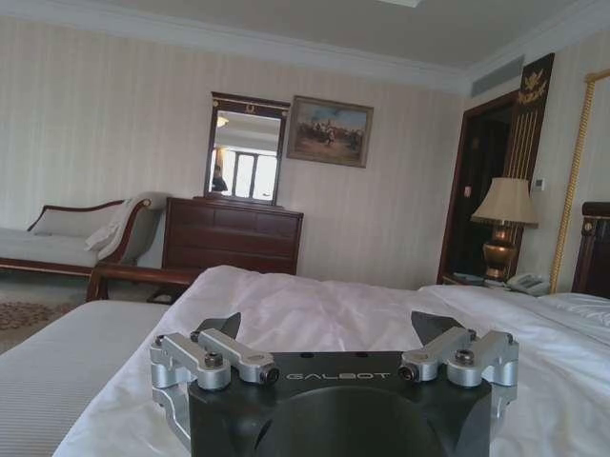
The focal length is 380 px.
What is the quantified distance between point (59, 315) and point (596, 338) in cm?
286.6

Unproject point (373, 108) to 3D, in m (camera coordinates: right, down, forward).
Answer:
(0.657, -1.247, 3.736)

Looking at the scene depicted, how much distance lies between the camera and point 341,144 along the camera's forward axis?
3.73m

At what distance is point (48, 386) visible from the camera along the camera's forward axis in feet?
3.05

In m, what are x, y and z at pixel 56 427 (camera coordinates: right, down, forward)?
(-0.528, 0.411, 0.784)

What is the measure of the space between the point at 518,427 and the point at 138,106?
12.211 ft

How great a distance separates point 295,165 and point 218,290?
2.53 m

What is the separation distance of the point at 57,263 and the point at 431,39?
3.54m

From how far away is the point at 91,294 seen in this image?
166.1cm

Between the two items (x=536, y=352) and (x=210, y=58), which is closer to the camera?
(x=536, y=352)

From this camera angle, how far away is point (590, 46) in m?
2.38

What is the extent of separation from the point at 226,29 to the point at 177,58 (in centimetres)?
52.6

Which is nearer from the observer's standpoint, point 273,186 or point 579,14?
point 579,14

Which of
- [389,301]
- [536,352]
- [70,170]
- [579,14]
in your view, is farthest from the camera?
[70,170]

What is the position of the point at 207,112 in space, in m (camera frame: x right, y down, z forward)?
(-0.944, -1.140, 3.547)

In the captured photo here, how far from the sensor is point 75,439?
48.7cm

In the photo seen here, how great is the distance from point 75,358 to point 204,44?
321.5 cm

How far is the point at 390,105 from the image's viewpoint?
12.338 feet

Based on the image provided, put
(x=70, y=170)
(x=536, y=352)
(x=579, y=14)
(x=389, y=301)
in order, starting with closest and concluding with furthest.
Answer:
1. (x=536, y=352)
2. (x=389, y=301)
3. (x=579, y=14)
4. (x=70, y=170)

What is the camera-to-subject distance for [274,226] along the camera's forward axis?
10.732 ft

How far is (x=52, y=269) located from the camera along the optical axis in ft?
9.18

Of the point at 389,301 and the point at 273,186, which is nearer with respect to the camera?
the point at 389,301

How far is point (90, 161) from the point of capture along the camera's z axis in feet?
11.34
